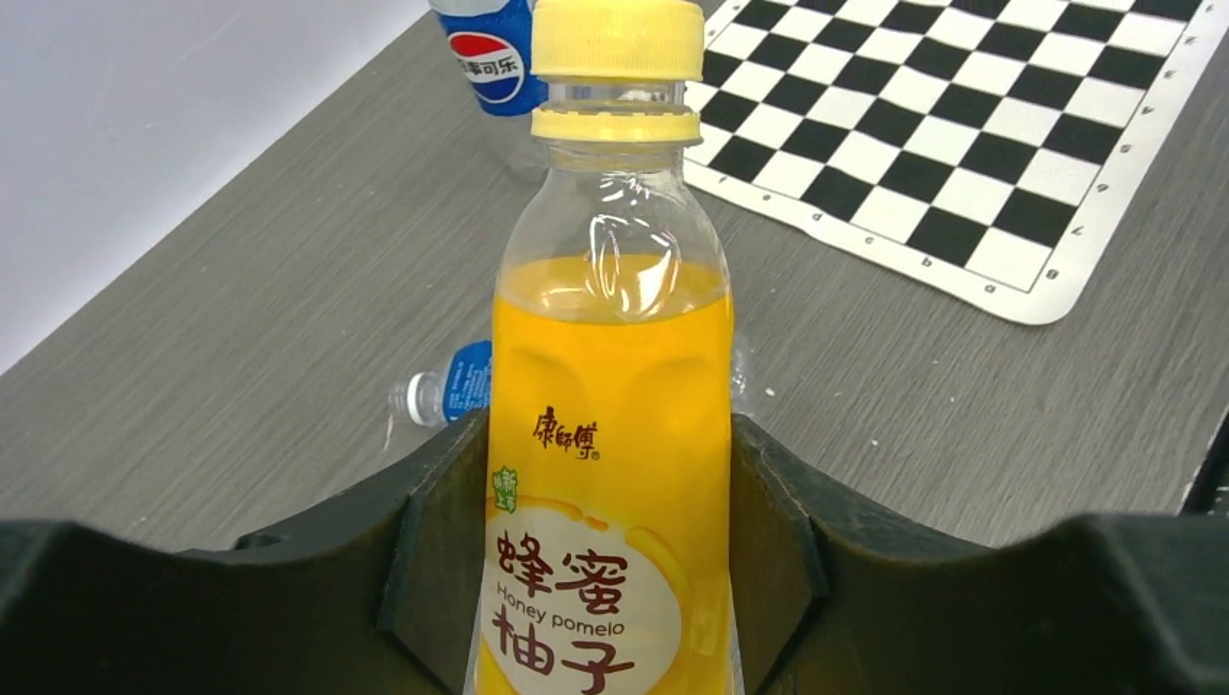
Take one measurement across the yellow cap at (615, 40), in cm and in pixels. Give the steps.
True size ≈ 2.7 cm
Edge pixels: (532, 40), (702, 40)
Size in pixels = 702 - 532 = 170 px
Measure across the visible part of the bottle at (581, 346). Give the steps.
True size ≈ 4.5 cm
Edge pixels: (493, 346), (730, 348)
Size in pixels = √((730 - 493)² + (348 - 346)²) = 237 px
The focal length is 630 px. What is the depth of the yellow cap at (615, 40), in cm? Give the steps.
Distance = focal length × true size / size in pixels = 630 × 2.7 / 170 = 10.0 cm
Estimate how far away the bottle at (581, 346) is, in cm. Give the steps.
Distance = focal length × true size / size in pixels = 630 × 4.5 / 237 = 12.0 cm
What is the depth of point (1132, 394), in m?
0.322
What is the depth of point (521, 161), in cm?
47.0
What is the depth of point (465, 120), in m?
0.541
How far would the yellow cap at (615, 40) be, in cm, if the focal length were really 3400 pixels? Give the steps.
Distance = focal length × true size / size in pixels = 3400 × 2.7 / 170 = 54.0 cm
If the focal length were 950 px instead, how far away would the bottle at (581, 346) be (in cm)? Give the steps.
Distance = focal length × true size / size in pixels = 950 × 4.5 / 237 = 18.0 cm
